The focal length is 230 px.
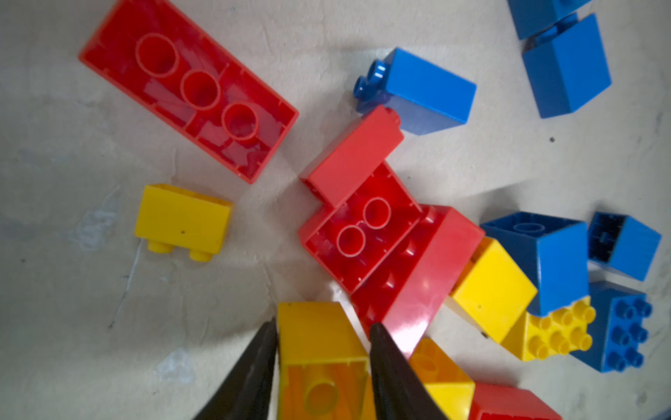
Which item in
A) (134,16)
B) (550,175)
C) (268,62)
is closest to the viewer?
(134,16)

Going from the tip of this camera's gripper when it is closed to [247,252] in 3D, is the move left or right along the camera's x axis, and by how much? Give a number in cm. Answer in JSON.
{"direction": "left", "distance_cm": 3.7}

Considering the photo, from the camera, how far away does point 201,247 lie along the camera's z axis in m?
0.095

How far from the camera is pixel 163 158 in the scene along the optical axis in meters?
0.102

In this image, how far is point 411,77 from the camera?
8.9cm

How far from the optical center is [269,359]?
0.284 ft

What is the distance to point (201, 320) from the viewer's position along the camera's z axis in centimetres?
11.3

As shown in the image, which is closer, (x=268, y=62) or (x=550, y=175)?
(x=268, y=62)

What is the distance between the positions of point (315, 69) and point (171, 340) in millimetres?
137

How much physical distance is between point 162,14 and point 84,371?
0.142m

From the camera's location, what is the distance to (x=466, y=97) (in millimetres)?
95

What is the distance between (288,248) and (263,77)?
0.248 ft

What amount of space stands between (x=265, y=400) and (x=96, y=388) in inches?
3.40

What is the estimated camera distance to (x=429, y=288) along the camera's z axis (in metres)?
0.103

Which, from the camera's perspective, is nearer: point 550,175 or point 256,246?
point 256,246

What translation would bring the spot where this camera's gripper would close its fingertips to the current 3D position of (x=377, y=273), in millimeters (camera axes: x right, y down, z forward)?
(26, -19, 20)

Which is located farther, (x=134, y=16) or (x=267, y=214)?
(x=267, y=214)

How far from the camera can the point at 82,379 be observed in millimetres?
104

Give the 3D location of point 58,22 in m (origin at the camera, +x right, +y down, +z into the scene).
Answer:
(-0.103, -0.065, 0.090)

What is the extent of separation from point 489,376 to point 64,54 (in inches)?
10.73

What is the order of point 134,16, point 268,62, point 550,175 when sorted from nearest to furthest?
point 134,16 < point 268,62 < point 550,175

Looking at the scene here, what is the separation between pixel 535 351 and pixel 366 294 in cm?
10.5

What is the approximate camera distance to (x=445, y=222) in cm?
10.1

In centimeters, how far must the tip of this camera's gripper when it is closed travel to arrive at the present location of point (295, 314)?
1.6

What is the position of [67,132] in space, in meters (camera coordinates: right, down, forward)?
(-0.103, -0.027, 0.094)

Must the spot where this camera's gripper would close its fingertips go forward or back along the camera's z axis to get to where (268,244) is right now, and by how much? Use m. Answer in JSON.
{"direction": "forward", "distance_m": 0.021}

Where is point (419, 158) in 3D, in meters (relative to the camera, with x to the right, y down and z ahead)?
(0.051, -0.023, 0.128)
